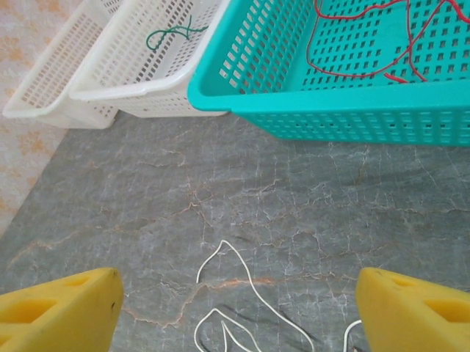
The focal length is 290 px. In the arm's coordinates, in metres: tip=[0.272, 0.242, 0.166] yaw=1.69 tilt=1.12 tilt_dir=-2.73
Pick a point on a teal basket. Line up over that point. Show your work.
Teal basket: at (253, 73)
Where the gripper would land: (348, 323)
Error right in the picture ≈ -0.033 m
Error up in the picture ≈ 0.222 m
Picture right, in the arm's axes = (cos(yaw), sin(yaw)) = (cos(1.69), sin(1.69)) = (-0.119, 0.993)
Picture up, in the arm's axes = (-sin(yaw), cos(yaw)) = (-0.993, -0.119)
Move = error right × picture right + error up × picture up = -0.033 × (-0.119, 0.993) + 0.222 × (-0.993, -0.119) = (-0.217, -0.059) m
Goal = tip + move = (0.272, 0.242) + (-0.217, -0.059) = (0.055, 0.183) m
Length of the move = √((-0.217)² + (-0.059)²) = 0.225 m
Lined up before moving (within 0.02 m)? 0.225 ≥ 0.02, so no
